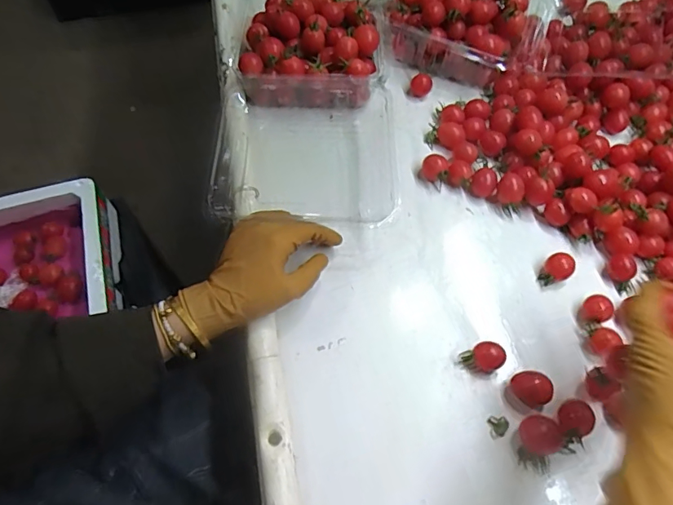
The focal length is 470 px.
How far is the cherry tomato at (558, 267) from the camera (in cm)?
44.4
